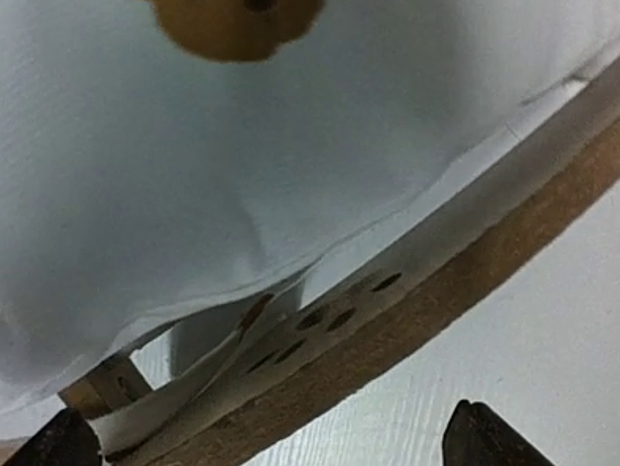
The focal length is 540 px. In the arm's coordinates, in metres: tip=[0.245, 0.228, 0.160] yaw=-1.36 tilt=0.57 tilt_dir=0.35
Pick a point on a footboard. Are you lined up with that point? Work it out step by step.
Footboard: pixel (534, 213)
Spot straight below the gripper: (282, 401)
Error right in the image ~ 0.059 m
Error up in the image ~ 0.042 m
Image right, in the arm's axes = (cos(yaw), sin(yaw)) = (cos(-1.36), sin(-1.36)) = (0.209, -0.978)
Image up, in the arm's axes = (-sin(yaw), cos(yaw)) = (0.978, 0.209)
Move = error right * image right + error up * image up = 0.059 * (0.209, -0.978) + 0.042 * (0.978, 0.209) = (0.053, -0.049) m
New position = tip + move = (0.245, 0.228) + (0.053, -0.049) = (0.298, 0.179) m
Length of the move = sqrt(0.053**2 + (-0.049)**2) = 0.072 m
Lined up (within 0.02 m)? 0.072 >= 0.02, so no
